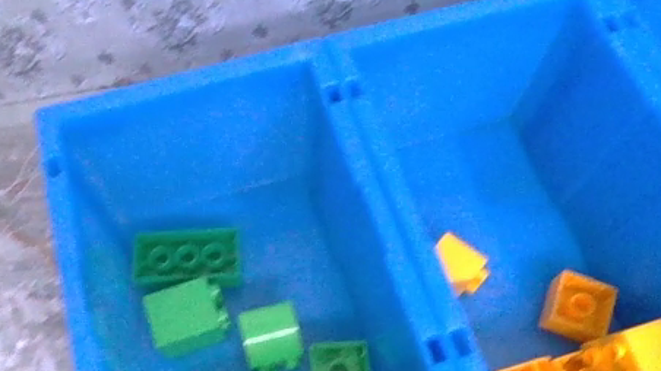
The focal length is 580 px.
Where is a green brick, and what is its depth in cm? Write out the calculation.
Position in the image: (187, 314)
Opposite edges: (149, 329), (221, 305)
Apparent size = √((221 − 149)² + (329 − 305)²) = 76 px
Actual size ≈ 4.3 cm
Depth = focal length × actual size / apparent size = 580 × 4.3 / 76 = 32.8 cm
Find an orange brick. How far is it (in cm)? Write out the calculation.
Position in the image: (578, 304)
Opposite edges: (548, 297), (611, 318)
Apparent size = √((611 − 548)² + (318 − 297)²) = 66 px
Actual size ≈ 3.6 cm
Depth = focal length × actual size / apparent size = 580 × 3.6 / 66 = 31.6 cm
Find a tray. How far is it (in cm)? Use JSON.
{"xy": [198, 133], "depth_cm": 32.5}
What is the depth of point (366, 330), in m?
0.33
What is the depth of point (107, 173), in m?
0.34
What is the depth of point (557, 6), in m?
0.31
